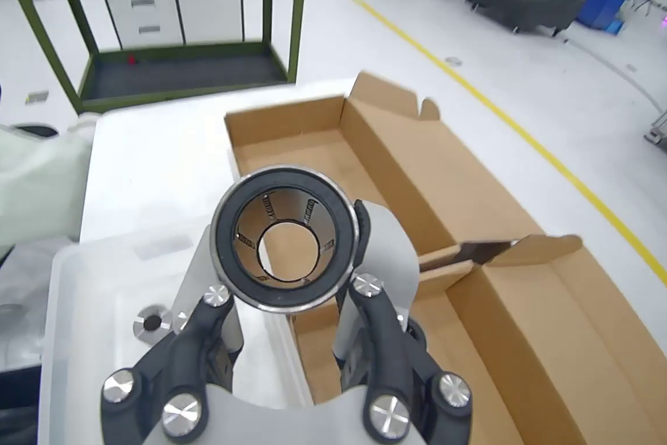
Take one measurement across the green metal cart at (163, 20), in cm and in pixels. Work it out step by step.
Actual span ≈ 64.4 cm
Endpoints: (34, 33), (303, 7)
Span in the image = √((303 - 34)² + (33 - 7)²) = 270 px
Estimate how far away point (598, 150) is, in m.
1.607
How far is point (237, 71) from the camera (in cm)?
98.4
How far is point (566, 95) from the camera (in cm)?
198.5
